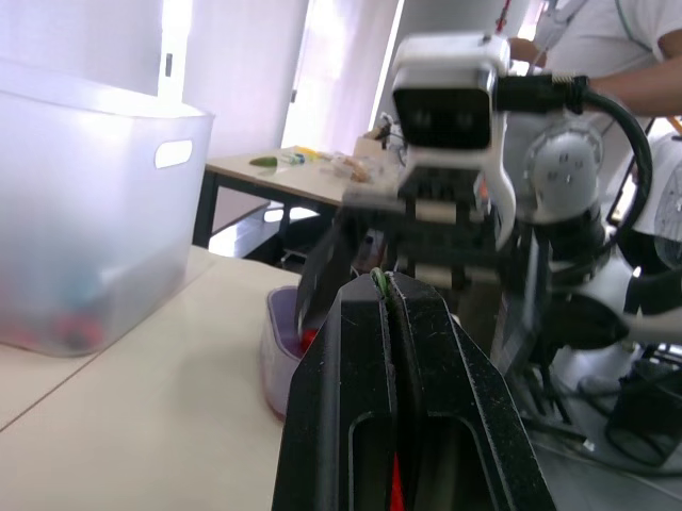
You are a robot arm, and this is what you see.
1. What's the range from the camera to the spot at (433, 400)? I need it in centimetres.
5.8 cm
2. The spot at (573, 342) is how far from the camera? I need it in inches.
13.1 in
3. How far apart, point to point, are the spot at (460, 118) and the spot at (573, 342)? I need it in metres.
0.248 m
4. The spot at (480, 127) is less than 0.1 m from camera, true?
Nope
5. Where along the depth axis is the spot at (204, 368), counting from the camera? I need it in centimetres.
41.3 cm
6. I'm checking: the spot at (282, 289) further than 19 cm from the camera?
Yep
